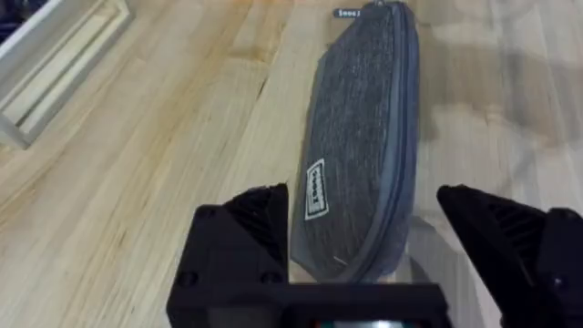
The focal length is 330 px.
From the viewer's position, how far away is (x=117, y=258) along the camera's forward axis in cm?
23.1

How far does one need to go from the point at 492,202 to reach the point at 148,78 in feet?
0.98

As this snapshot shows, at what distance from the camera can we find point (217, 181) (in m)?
0.26

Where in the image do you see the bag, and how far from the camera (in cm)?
(359, 128), 19.7 cm

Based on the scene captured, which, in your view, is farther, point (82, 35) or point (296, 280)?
point (82, 35)

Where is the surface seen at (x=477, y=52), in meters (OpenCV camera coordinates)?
(0.201, -0.122, 0.352)

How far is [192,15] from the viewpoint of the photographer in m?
0.37

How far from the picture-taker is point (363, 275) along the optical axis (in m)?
0.19

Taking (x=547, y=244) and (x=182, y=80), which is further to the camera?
(x=182, y=80)

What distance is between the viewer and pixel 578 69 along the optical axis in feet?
1.13

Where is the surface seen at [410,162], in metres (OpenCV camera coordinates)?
(0.063, -0.002, 0.172)

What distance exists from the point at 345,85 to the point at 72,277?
22.8 cm

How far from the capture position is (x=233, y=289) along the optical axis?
9.7cm

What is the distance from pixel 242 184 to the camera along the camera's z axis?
0.863 ft

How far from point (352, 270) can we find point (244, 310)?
0.11 m

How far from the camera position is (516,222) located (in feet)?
0.44

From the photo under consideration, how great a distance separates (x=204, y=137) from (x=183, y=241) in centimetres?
9.2

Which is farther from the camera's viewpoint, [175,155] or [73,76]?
[73,76]
